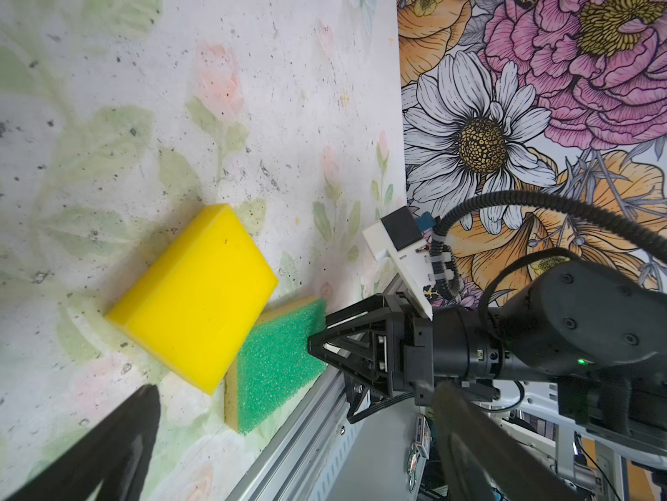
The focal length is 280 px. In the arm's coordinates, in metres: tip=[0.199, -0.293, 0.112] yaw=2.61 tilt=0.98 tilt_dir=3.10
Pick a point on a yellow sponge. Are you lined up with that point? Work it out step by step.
Yellow sponge: at (189, 324)
Going straight down, the gripper lands at: (170, 340)
Offset right in the image ≈ 0.011 m
Offset up in the image ≈ 0.005 m
Image right, in the arm's axes = (cos(yaw), sin(yaw)) = (cos(2.61), sin(2.61)) = (-0.862, 0.507)
Image up, in the arm's axes = (-sin(yaw), cos(yaw)) = (-0.507, -0.862)
Move = offset right · image right + offset up · image up = 0.011 · (-0.862, 0.507) + 0.005 · (-0.507, -0.862) = (-0.012, 0.001) m
Goal = tip + move = (0.199, -0.293) + (-0.012, 0.001) = (0.187, -0.292) m
Length of the move = √((-0.012)² + 0.001²) = 0.012 m
Lined up (within 0.02 m)? 0.012 < 0.02, so yes
